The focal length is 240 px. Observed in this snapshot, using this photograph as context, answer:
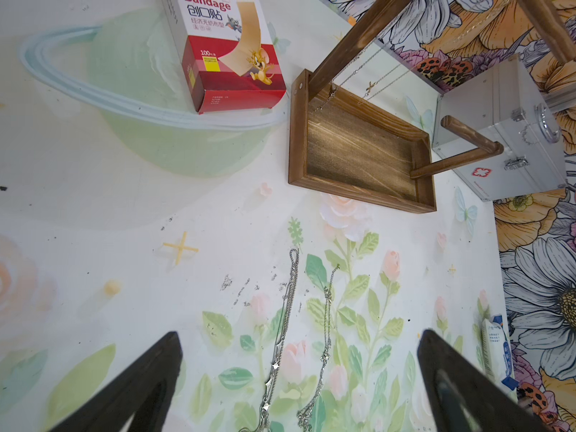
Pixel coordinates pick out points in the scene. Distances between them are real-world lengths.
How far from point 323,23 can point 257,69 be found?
0.769 feet

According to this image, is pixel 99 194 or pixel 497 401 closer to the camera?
pixel 497 401

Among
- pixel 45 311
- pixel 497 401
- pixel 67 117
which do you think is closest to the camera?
pixel 497 401

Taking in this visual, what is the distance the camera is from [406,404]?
382 millimetres

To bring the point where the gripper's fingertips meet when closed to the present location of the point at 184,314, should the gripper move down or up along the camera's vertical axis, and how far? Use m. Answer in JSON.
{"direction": "down", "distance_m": 0.044}

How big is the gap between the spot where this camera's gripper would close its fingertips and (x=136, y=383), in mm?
55

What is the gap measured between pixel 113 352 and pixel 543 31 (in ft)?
1.662

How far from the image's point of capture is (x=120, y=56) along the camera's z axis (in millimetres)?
258

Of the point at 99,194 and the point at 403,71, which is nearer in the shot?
the point at 99,194

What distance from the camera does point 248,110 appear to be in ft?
1.055

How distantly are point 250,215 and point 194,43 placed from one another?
0.593ft

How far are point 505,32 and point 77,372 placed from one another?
839 mm

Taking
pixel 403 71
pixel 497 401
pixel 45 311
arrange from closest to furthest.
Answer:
pixel 497 401 → pixel 45 311 → pixel 403 71

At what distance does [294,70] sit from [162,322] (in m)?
0.358

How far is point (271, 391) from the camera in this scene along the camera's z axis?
0.283m

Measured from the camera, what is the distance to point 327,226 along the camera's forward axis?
357mm

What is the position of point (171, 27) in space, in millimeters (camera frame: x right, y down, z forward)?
(-133, -204, 283)

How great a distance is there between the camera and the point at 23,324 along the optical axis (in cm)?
20.1

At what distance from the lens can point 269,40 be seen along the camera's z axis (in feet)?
0.980

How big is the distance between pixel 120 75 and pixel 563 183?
31.71 inches

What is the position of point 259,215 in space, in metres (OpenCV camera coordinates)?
(-0.035, -0.002, 0.308)

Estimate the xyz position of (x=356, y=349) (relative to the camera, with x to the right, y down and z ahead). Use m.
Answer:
(0.099, 0.179, 0.349)

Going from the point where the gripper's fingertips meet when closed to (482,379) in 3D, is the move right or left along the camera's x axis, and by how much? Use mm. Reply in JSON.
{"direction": "right", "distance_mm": 49}

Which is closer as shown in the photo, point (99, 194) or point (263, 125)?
point (99, 194)

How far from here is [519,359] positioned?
62.7 centimetres

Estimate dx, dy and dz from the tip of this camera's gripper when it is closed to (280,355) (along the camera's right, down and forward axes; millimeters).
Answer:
(-14, 107, 198)

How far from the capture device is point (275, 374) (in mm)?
288
